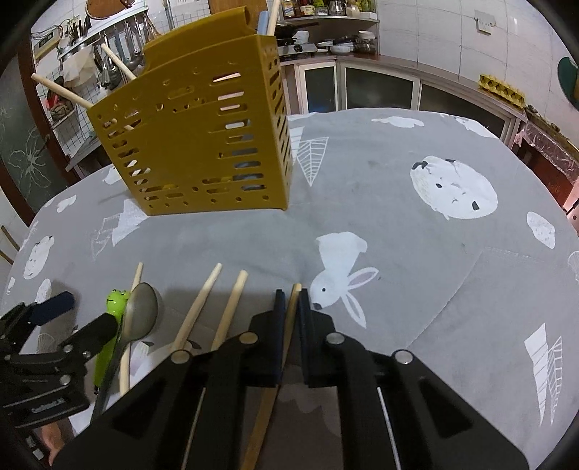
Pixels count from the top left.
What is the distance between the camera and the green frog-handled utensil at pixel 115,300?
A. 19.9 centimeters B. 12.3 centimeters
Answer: B
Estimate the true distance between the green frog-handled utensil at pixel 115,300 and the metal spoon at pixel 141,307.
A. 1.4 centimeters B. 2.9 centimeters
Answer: B
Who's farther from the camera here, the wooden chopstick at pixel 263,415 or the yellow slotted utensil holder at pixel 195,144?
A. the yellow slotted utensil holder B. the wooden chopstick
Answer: A
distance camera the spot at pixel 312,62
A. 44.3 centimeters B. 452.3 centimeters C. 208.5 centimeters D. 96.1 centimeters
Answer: D
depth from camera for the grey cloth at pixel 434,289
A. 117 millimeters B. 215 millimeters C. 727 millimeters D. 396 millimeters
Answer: A
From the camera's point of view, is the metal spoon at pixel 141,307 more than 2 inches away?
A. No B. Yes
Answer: B
